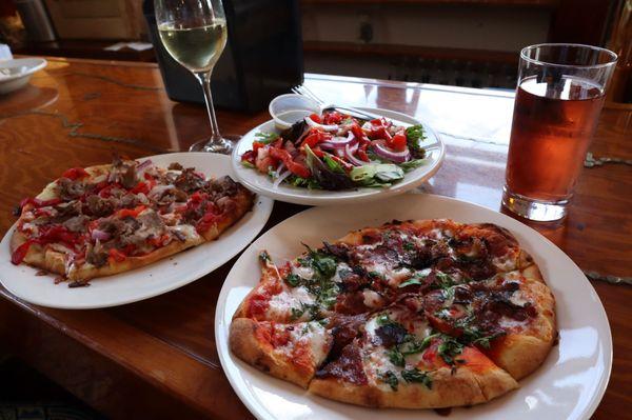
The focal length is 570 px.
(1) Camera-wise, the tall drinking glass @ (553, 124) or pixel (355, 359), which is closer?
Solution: pixel (355, 359)
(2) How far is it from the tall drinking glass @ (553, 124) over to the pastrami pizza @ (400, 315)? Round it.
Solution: 23 centimetres
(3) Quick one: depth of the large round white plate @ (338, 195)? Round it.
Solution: 51 centimetres
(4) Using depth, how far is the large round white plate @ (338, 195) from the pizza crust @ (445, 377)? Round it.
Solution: 19 centimetres
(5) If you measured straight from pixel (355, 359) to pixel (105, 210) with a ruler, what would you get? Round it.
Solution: 31 centimetres
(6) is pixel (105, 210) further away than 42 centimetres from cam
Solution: yep
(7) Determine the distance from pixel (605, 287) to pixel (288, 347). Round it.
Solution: 26 centimetres
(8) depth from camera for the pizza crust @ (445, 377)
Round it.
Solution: 38 centimetres
